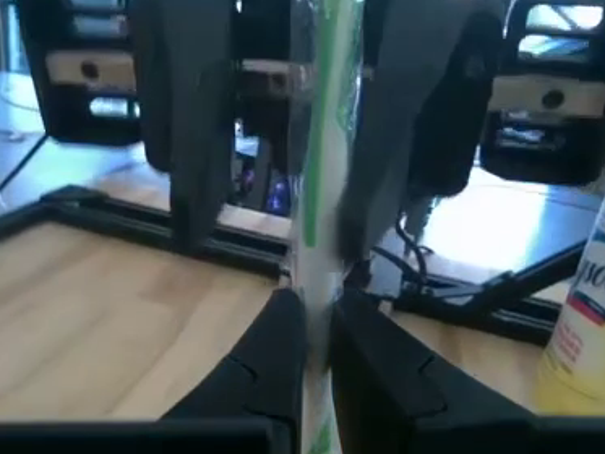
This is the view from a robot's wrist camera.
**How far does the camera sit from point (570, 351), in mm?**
I'd say 383 millimetres.

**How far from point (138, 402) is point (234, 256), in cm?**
Looks like 23.6 centimetres.

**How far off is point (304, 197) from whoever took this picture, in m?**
Maybe 0.096 metres.

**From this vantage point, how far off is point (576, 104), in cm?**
Looks like 15.9 centimetres.

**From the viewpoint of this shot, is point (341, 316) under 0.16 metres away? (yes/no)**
yes

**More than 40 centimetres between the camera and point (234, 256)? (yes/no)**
yes

